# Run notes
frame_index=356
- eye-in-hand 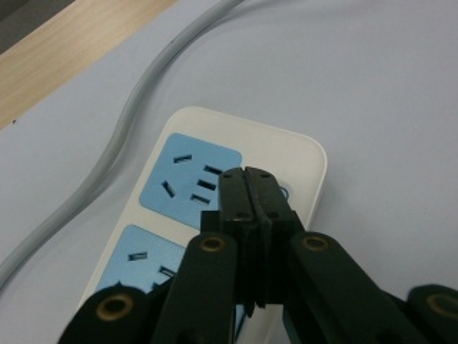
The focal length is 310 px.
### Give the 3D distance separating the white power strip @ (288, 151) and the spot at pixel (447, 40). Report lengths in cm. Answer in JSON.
{"estimate_cm": 10.9}

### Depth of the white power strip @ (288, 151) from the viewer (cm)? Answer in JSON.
{"estimate_cm": 12.2}

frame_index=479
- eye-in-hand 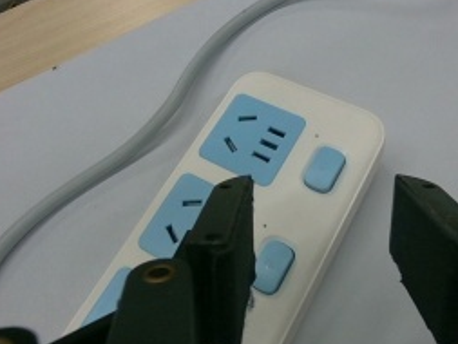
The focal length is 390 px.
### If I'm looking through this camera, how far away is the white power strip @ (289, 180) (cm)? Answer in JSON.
{"estimate_cm": 15.0}

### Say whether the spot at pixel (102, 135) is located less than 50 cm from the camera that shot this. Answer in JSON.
{"estimate": true}

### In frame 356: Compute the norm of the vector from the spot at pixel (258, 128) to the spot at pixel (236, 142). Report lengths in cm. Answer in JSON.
{"estimate_cm": 1.1}

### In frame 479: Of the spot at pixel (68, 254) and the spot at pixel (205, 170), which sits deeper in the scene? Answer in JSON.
{"estimate": "spot at pixel (68, 254)"}

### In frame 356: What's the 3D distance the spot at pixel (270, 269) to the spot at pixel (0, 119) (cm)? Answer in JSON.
{"estimate_cm": 24.9}

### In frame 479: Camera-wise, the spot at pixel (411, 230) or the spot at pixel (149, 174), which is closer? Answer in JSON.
{"estimate": "spot at pixel (411, 230)"}

